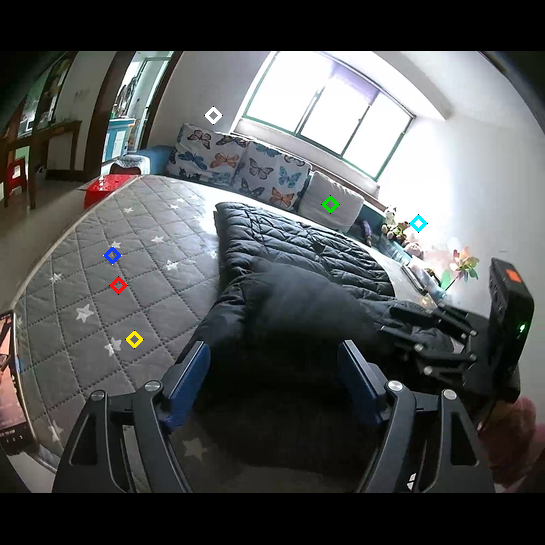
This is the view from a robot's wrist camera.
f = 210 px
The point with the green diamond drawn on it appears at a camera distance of 185cm.
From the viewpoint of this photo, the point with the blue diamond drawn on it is 25cm away.
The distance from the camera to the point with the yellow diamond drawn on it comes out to 19cm.
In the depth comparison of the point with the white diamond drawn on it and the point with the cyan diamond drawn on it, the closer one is the point with the white diamond drawn on it.
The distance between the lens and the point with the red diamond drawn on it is 22cm.
